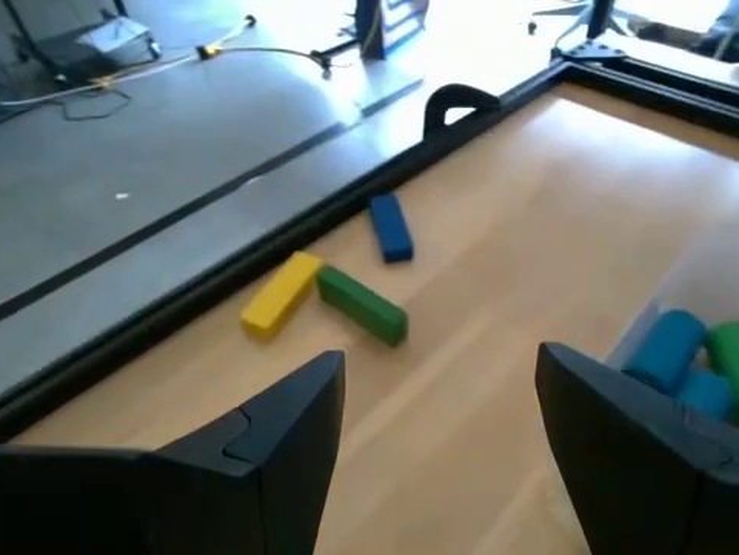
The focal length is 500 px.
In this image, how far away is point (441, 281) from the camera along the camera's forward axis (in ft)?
1.28

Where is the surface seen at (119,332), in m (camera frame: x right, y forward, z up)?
(-0.174, 0.348, -0.038)

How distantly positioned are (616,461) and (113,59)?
129.46 inches

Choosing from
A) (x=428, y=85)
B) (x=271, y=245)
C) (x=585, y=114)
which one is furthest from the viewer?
(x=428, y=85)

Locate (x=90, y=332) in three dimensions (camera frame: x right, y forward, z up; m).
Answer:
(-0.831, 1.488, -0.163)

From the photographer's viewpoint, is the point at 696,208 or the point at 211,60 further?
the point at 211,60

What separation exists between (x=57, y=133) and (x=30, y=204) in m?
0.56

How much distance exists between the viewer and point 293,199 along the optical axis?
1928mm

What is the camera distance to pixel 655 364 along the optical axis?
290mm

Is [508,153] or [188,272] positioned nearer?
[508,153]

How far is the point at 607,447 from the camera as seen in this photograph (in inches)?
2.98

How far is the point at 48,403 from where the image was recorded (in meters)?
0.32

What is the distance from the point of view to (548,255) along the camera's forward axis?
1.331 ft

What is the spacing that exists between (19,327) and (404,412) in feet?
5.31

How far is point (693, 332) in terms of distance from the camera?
1.011 feet

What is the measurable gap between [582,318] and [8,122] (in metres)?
2.92

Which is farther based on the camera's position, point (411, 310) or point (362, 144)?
point (362, 144)

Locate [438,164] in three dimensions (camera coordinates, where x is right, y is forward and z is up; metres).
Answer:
(0.069, 0.500, 0.113)

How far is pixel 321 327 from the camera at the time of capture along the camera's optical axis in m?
0.36

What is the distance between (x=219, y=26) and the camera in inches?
125.49

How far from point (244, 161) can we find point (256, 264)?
72.94 inches

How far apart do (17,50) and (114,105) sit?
2.531 feet

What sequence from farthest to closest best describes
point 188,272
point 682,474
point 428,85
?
point 428,85 > point 188,272 > point 682,474
